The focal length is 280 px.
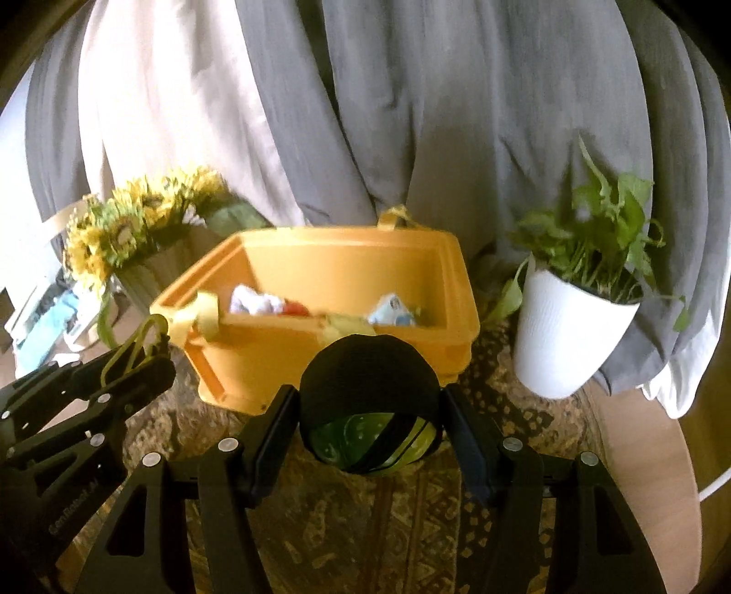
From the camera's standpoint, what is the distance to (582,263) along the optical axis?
0.727ft

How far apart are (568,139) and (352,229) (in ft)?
0.948

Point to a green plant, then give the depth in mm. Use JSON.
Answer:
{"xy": [576, 329], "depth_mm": 214}

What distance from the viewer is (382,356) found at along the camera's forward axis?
0.103 meters

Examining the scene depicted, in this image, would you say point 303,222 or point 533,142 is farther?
point 303,222

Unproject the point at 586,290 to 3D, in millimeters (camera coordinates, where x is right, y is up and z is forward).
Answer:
(192, 20, 195)

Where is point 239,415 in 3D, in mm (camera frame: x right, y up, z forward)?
(-149, -116, 284)

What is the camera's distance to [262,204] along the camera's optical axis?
0.398 meters

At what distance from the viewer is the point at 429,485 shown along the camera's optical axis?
221 millimetres

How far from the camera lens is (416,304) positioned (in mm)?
366

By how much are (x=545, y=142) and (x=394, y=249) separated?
24.2 centimetres

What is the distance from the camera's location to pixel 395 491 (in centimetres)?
21.9

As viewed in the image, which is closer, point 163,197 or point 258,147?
point 163,197

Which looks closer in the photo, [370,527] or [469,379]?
[370,527]

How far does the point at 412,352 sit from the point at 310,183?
39.8cm

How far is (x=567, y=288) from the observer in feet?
0.666

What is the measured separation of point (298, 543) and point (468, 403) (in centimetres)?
20.9

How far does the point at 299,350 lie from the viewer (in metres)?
0.207
